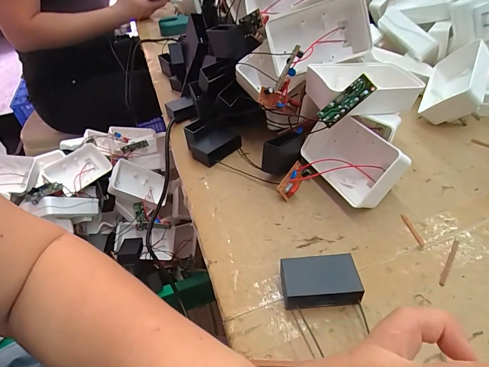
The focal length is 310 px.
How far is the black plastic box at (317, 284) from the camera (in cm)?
20.7
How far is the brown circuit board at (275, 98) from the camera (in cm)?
30.2
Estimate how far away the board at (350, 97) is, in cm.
24.1
